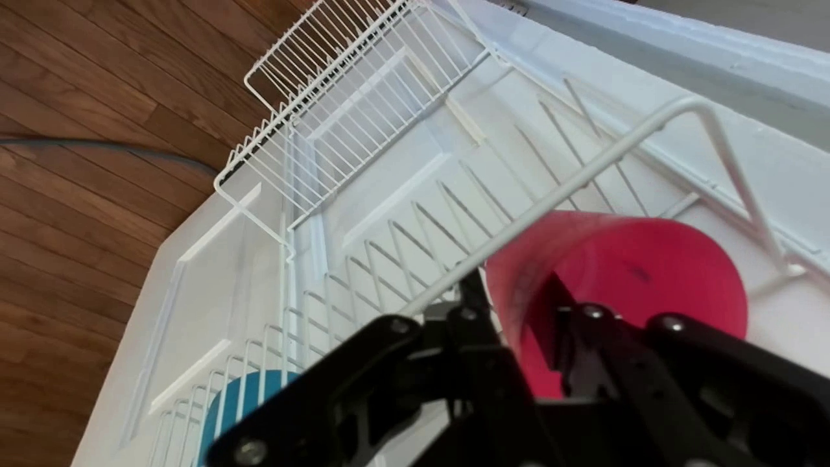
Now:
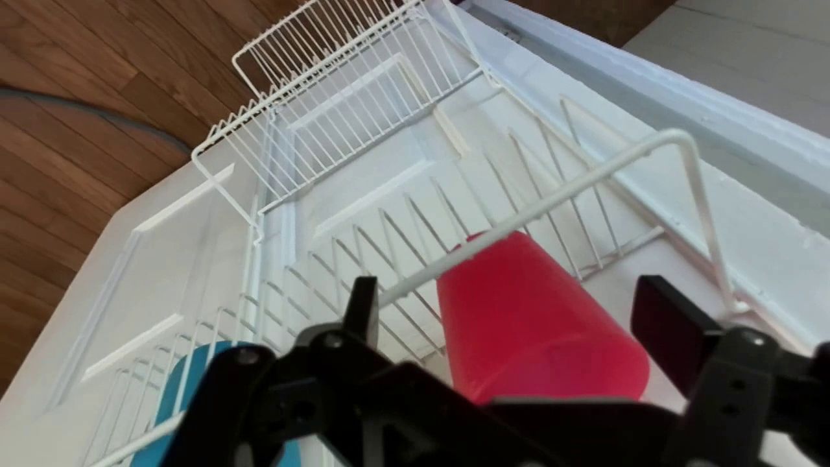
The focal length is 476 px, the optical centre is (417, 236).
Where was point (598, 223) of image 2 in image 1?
[629, 197]
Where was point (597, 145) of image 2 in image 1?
[619, 113]
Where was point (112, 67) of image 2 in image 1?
[133, 105]
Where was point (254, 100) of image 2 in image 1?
[266, 119]
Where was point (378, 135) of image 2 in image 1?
[393, 134]
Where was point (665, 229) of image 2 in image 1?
[701, 195]
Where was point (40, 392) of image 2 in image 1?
[111, 424]
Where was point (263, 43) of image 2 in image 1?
[271, 58]
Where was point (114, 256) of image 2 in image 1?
[161, 286]
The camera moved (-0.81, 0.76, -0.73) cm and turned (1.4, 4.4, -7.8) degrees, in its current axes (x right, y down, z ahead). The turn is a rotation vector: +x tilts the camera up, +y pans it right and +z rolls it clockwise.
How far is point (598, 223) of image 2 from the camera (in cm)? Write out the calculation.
Match in image 1: (629, 197)
Lens distortion: small
With the camera's turn undone = (629, 197) rotated by (-1.4, -4.4, 7.8) degrees = (589, 235)
Shift in y = 235 − 223 = 12 px
Pixels from centre = 235 − 236 = -1 px
Depth = (focal length × move down − pixels from centre × move ahead) ÷ shift = (476 × 0.76 − (-1) × (-0.73)) ÷ 12 = (361.76 − 0.73) ÷ 12 = 361.03 ÷ 12 = 30.1 cm
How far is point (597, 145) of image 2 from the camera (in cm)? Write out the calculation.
Match in image 1: (619, 113)
Lens distortion: small
With the camera's turn undone = (619, 113) rotated by (-1.4, -4.4, 7.8) degrees = (590, 154)
Shift in y = 154 − 145 = 9 px, too small to triangulate
Depth by eye ≈ 35.5 cm
